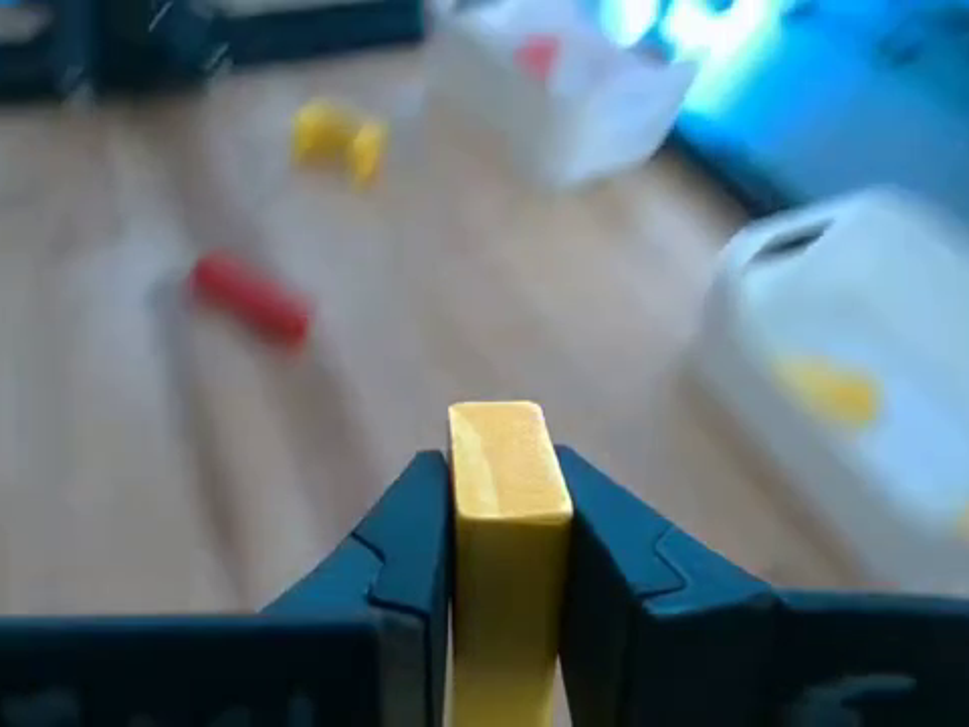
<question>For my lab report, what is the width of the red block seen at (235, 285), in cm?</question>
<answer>approx. 3.0 cm</answer>
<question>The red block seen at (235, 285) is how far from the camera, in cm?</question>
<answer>approx. 38.1 cm</answer>
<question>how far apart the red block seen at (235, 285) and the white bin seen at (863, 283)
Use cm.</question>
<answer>approx. 38.7 cm</answer>
